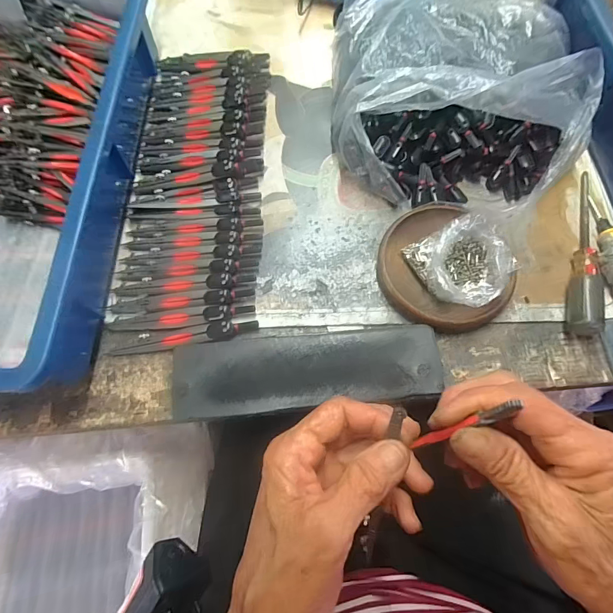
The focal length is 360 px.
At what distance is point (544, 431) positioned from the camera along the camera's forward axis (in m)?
0.159

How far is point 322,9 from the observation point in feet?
1.434

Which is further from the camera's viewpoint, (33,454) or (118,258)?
(33,454)

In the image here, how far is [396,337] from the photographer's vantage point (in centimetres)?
29.4

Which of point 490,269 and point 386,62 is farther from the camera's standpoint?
point 386,62

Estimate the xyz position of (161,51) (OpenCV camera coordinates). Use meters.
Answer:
(-0.173, -0.304, 0.423)

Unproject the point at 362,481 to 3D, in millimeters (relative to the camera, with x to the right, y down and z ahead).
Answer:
(26, 81, 164)

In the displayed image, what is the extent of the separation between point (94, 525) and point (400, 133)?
0.707 metres

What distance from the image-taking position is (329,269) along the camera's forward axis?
32.9 cm

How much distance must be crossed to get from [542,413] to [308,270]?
0.704ft

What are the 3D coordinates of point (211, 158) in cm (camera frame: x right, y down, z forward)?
(-9.3, -14.5, 34.9)

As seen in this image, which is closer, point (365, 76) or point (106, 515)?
point (365, 76)

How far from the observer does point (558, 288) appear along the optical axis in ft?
1.042

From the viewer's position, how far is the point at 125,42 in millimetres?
327

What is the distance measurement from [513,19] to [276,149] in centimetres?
27.3

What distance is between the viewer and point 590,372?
29.4cm

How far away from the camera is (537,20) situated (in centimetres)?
36.1

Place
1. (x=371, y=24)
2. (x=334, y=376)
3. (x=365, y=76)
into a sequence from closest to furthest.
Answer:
(x=334, y=376) < (x=365, y=76) < (x=371, y=24)

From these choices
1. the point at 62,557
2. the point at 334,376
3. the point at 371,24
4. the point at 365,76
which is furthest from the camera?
the point at 62,557

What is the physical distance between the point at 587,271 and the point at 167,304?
1.186 ft

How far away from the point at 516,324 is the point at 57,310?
1.171 feet

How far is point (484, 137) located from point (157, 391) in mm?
377

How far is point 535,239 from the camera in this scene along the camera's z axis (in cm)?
33.7
